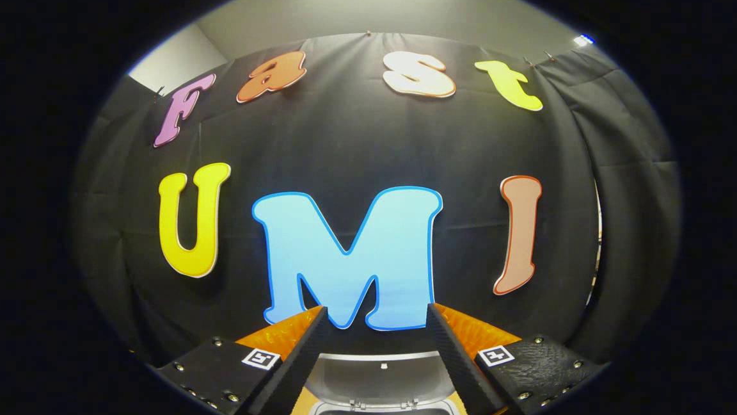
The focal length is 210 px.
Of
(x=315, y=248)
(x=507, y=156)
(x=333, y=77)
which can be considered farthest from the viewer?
(x=333, y=77)

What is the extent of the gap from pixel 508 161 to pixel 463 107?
0.18 meters

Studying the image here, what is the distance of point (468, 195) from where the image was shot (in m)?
0.35

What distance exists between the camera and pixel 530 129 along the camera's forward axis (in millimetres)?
385

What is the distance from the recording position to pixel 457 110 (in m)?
0.39

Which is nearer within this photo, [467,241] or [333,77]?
[467,241]

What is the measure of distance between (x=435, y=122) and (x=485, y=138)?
0.12 m

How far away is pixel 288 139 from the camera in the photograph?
376 mm

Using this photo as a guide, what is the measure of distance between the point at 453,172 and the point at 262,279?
1.410ft

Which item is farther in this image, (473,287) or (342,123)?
(342,123)

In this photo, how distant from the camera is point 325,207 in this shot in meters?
0.35

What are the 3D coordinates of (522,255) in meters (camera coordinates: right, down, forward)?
(0.335, 0.114, 0.343)

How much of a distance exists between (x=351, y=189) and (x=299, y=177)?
0.10 metres

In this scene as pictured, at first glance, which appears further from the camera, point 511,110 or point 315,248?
point 511,110

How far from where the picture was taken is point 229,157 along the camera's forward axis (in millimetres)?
371

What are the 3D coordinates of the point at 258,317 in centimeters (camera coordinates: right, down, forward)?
(-23.6, 25.8, 32.7)

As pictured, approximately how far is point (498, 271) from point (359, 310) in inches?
11.42

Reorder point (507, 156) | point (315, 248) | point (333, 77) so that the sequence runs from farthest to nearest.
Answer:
1. point (333, 77)
2. point (507, 156)
3. point (315, 248)

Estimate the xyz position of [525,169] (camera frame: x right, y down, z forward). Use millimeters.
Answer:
(359, -107, 364)

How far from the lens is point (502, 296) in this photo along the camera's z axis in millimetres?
342

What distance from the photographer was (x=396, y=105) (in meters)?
0.39

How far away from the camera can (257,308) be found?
1.078ft

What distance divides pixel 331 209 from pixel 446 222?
0.668 ft
